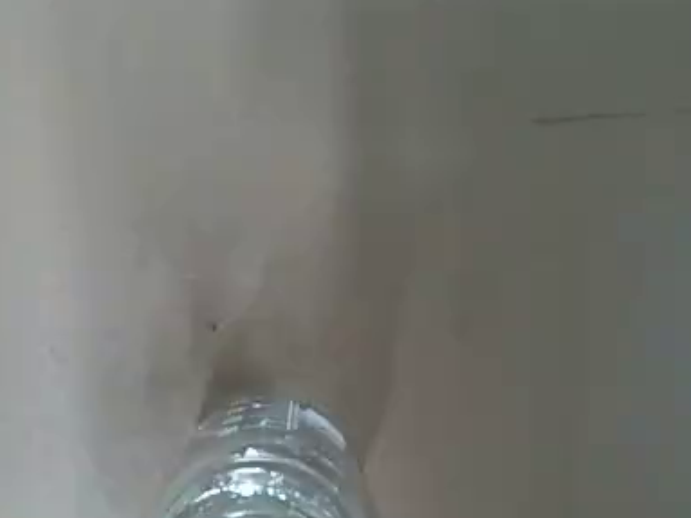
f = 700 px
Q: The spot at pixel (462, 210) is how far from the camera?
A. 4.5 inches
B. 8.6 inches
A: B
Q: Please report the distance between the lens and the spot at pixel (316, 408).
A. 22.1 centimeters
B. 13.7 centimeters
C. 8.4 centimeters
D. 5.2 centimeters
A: A
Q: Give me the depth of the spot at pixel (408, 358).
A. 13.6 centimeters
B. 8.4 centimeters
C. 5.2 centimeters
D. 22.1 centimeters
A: D
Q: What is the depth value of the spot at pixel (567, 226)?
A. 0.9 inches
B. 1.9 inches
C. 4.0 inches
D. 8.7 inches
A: D
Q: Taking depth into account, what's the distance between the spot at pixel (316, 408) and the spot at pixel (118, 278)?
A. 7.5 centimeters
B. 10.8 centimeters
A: A
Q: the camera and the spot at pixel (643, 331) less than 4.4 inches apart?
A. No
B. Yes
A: A
